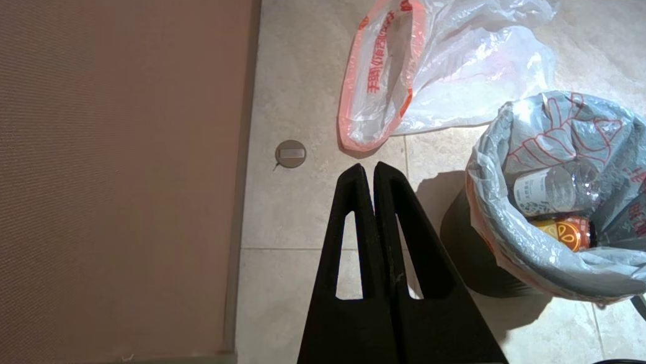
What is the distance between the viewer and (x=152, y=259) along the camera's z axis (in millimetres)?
387

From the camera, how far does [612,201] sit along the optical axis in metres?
0.560

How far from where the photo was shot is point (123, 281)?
1.121 ft

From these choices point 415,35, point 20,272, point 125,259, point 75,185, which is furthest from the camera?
point 415,35

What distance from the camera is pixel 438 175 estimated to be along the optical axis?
0.775 metres

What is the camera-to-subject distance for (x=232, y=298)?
0.632m

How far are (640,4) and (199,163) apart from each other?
111.4 cm

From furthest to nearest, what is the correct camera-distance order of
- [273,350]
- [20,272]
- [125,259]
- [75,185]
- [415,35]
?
[415,35] > [273,350] > [125,259] > [75,185] > [20,272]

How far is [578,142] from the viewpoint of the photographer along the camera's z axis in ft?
1.753

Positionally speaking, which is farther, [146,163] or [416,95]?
[416,95]

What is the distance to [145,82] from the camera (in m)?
0.377

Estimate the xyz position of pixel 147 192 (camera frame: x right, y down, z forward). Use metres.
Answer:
(-0.164, 0.010, 0.381)

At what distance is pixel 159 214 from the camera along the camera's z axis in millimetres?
402

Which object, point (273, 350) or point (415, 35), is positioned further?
point (415, 35)

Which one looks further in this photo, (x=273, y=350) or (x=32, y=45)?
(x=273, y=350)

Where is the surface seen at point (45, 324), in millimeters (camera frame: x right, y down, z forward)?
(-176, 91, 255)

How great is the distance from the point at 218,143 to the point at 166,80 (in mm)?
177

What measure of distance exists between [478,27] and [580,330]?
0.614 m

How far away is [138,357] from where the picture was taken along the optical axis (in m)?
0.360

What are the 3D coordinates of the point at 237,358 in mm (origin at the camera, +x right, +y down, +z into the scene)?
(-134, 276, 622)

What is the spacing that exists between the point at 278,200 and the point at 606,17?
894 millimetres

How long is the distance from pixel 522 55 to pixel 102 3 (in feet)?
2.586

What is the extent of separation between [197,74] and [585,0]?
3.181ft
